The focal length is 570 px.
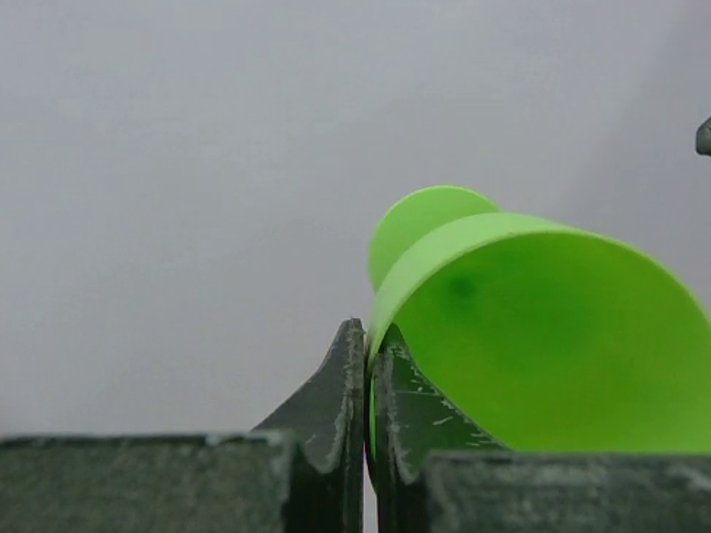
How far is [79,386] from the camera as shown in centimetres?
49.1

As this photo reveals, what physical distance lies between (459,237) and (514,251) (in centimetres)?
4.5

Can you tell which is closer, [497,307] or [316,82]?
[497,307]

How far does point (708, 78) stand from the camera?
1.754 feet

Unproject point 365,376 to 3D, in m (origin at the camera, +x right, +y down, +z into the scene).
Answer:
(0.002, 0.022, 0.113)

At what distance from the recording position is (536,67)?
1.678ft

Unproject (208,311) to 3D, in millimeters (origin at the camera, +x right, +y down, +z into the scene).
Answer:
(-128, 39, 499)

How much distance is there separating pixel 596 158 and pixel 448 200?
1.060 feet

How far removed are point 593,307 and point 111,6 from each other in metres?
0.451

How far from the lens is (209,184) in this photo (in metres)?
0.485

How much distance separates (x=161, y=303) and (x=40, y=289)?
0.097 metres

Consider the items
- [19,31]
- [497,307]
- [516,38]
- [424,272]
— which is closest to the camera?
[424,272]

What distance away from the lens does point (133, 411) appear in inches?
19.71

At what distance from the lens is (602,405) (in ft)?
0.508

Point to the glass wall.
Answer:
(399, 275)

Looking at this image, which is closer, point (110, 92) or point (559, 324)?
point (559, 324)

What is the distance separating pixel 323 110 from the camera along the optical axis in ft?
1.609

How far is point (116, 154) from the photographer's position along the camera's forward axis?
47.0 cm
